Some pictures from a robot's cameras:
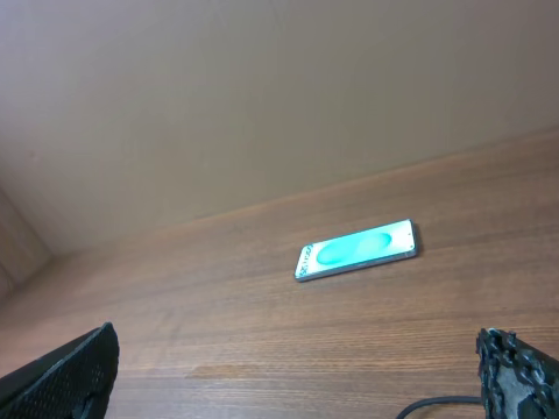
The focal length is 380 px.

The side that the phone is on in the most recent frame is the right.
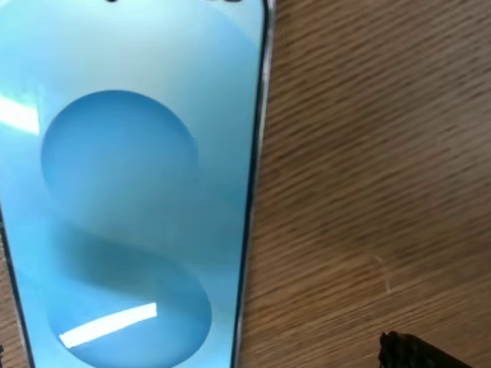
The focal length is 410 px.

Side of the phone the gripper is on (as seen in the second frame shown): right
